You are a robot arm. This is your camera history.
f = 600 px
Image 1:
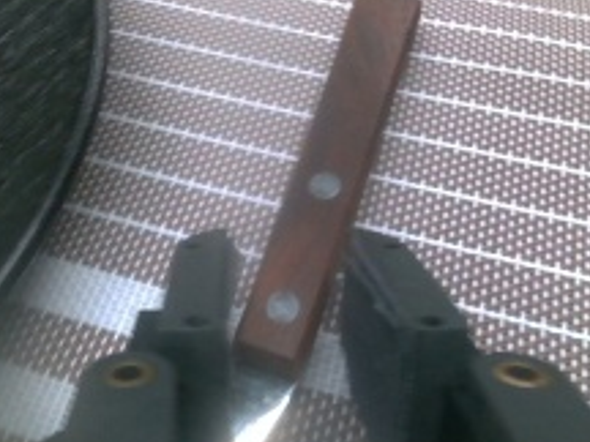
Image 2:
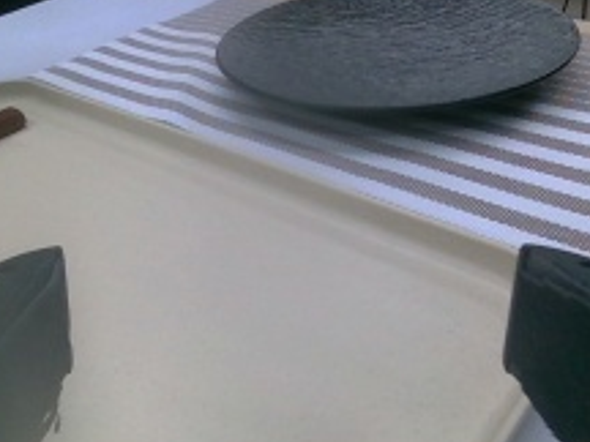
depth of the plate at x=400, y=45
39.4 cm
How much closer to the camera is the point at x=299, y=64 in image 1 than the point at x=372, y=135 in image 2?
16.8 cm
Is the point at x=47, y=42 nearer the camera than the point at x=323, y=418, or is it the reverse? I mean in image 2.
The point at x=323, y=418
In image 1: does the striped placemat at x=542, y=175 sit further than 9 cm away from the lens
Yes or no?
Yes
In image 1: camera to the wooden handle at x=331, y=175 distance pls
10.0 cm
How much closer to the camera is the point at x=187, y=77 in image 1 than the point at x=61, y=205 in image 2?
13.2 cm
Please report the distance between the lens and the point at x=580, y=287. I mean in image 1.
11.9 cm
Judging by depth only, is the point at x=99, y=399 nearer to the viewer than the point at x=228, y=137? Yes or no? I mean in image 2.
Yes
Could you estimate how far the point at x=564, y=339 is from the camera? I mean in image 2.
8.8 cm
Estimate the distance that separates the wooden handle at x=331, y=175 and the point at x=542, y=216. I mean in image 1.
5.2 cm
